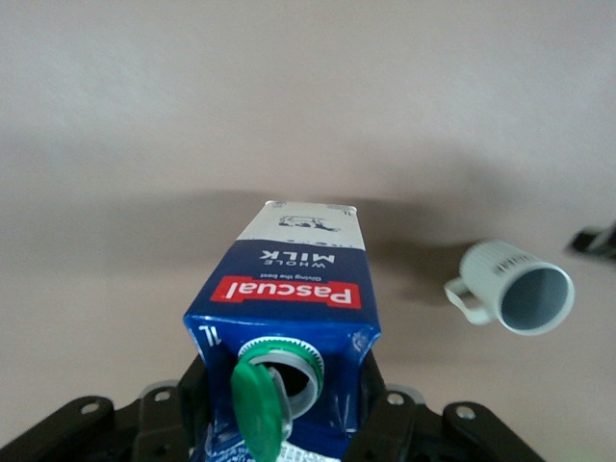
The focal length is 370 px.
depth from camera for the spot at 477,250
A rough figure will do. 46 centimeters
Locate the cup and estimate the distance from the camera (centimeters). 516,295, 46 centimeters
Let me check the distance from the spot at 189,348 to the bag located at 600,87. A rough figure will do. Not in this picture
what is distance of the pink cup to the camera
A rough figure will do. Not in frame
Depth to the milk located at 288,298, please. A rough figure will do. 14 centimeters
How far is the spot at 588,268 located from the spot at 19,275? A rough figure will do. 72 centimeters
